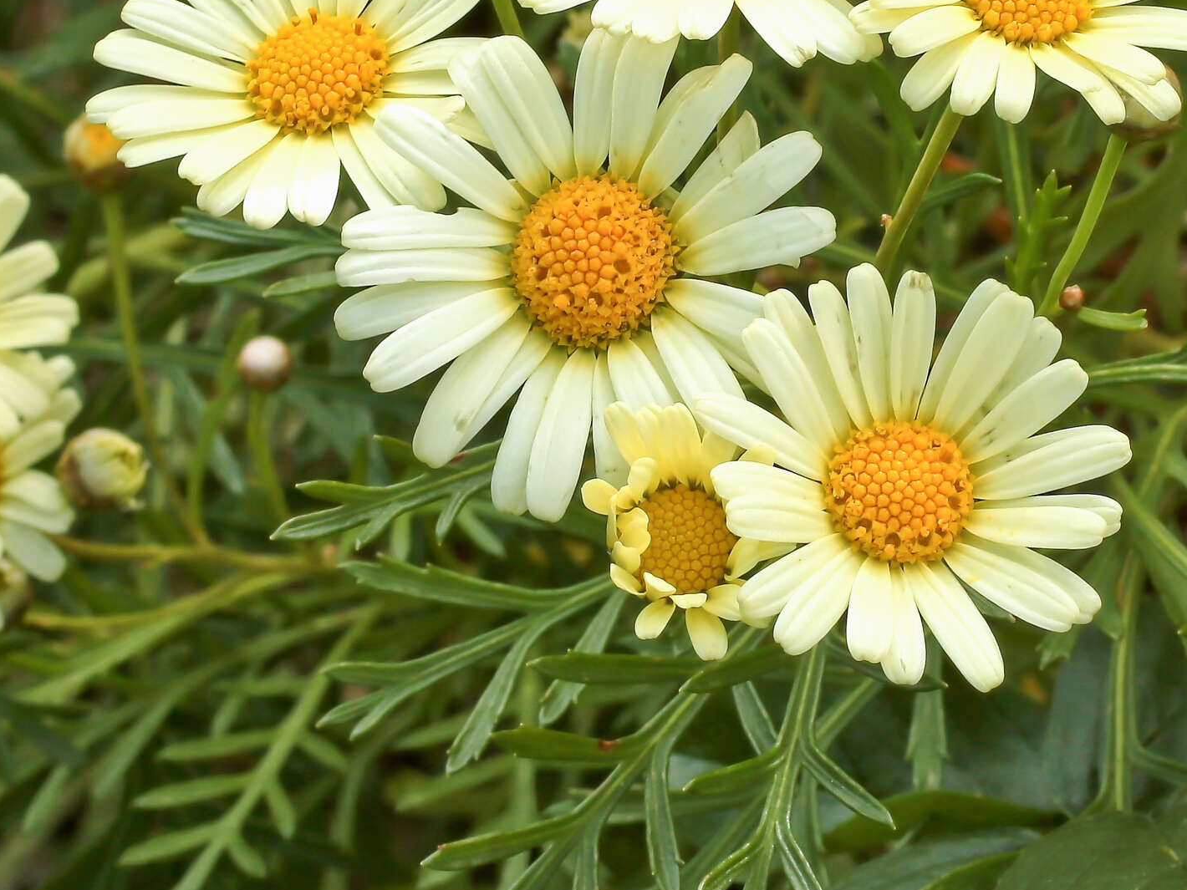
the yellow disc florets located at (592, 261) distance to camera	28 cm
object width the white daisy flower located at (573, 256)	5 cm
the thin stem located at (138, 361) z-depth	36 cm
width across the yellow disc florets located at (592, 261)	2 cm
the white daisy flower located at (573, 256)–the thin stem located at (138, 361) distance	10 cm
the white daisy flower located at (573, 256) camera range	28 cm
